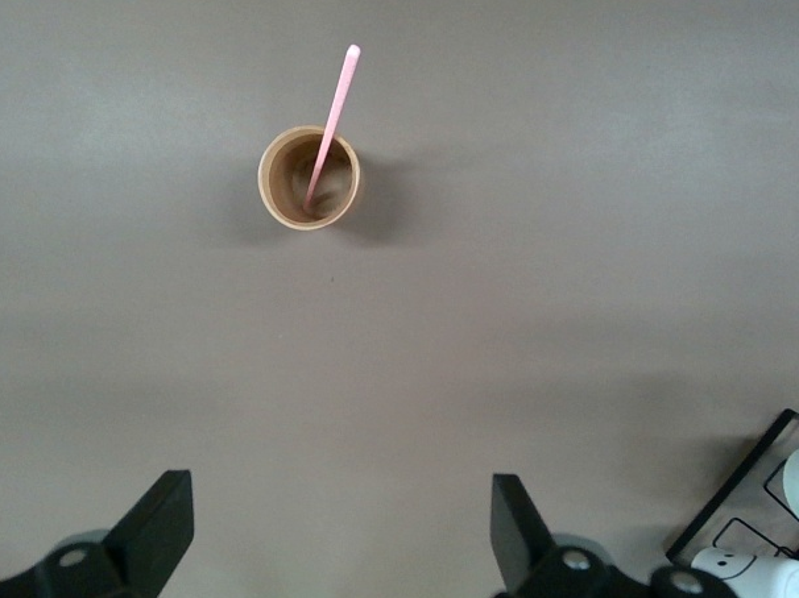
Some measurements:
| lateral correction for the tan cup | left |
| the tan cup forward distance from tips along the gripper's pointing direction | 31.4 centimetres |
| the tan cup vert. offset from the gripper axis, wrist cam | up: 14.8 centimetres |
